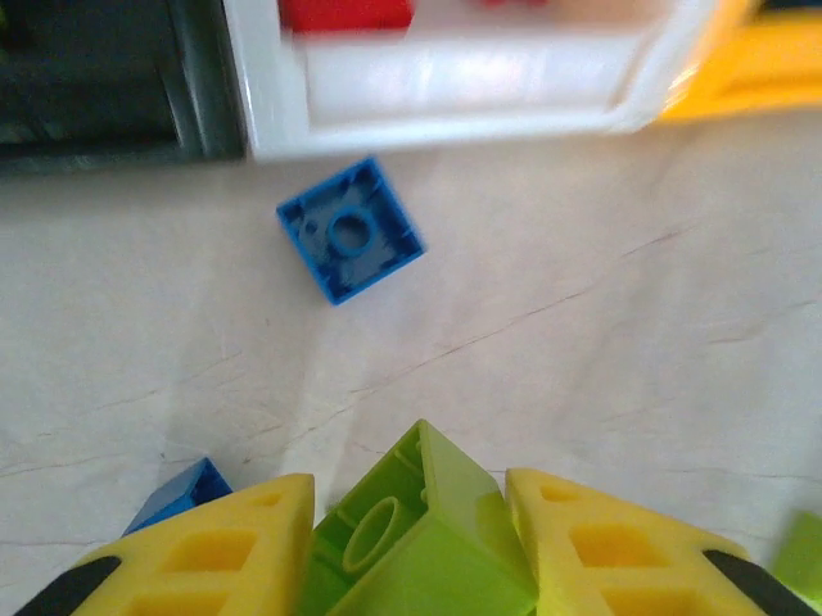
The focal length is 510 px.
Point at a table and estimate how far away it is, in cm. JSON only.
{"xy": [618, 359], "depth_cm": 18.7}
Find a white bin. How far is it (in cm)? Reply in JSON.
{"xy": [448, 82], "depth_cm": 12.9}
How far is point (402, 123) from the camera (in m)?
0.133
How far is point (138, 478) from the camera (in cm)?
15.2
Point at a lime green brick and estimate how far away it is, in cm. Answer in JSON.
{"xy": [424, 546], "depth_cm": 7.0}
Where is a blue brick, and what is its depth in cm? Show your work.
Location: (349, 230)
Endpoints: (324, 182), (377, 280)
Span in the image = sqrt((377 - 324)^2 + (280 - 182)^2) = 111 px
Actual span: about 3.1 cm
Distance = focal length * actual span / span in the image = 510 * 3.1 / 111 = 14.2 cm
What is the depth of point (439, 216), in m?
0.171
